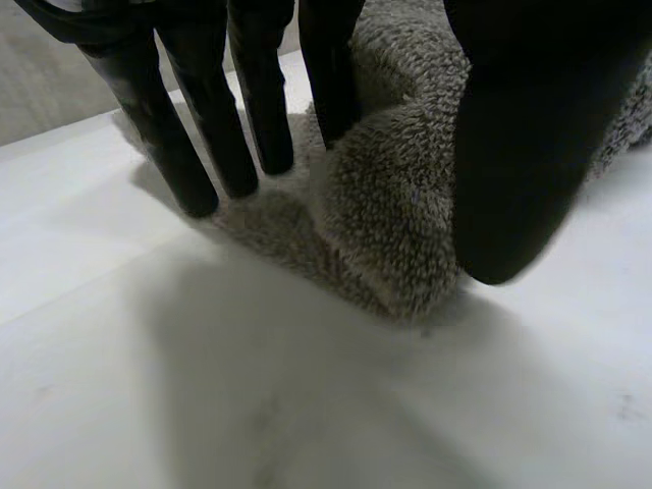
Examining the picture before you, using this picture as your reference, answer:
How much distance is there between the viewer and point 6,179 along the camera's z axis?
0.359 meters

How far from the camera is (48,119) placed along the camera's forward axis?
23.07 inches

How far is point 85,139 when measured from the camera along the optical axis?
0.453 metres

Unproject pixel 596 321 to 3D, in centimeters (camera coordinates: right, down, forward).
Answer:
(11.8, 3.2, 17.4)

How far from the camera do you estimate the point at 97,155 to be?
37.4 cm

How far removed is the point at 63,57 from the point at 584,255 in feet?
2.276

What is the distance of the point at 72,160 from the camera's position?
0.377 meters

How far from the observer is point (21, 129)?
1.874 feet

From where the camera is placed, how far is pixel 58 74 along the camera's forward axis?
57.8 centimetres

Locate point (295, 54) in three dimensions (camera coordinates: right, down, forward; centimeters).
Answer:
(-5.8, -36.0, 74.0)

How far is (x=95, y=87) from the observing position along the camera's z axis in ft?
2.002

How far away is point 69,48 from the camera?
0.577 m

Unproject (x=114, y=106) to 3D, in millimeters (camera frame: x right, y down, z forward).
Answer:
(-339, -226, 633)
